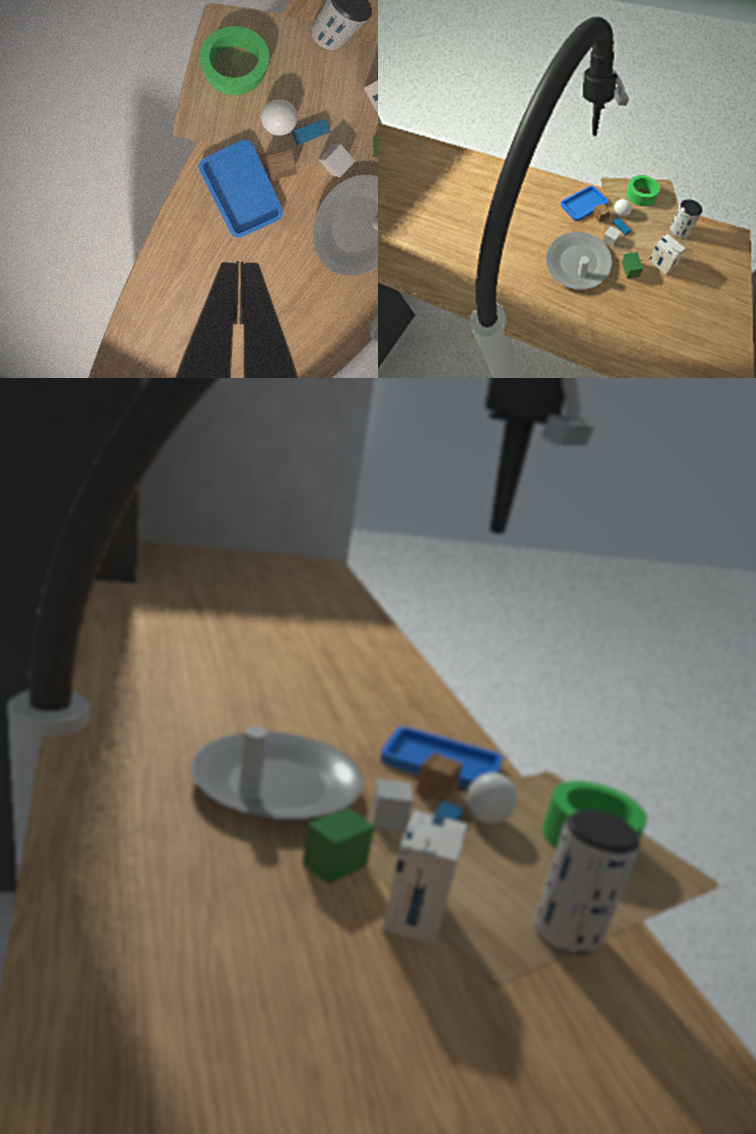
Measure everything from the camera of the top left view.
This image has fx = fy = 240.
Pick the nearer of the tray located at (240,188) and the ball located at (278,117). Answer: The ball.
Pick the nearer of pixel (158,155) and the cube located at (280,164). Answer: The cube located at (280,164).
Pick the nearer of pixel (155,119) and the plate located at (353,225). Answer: The plate located at (353,225).
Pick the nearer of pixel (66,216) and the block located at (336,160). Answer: The block located at (336,160).
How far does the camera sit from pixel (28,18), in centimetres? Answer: 125.0 centimetres.
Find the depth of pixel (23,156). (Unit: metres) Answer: 1.366 metres.
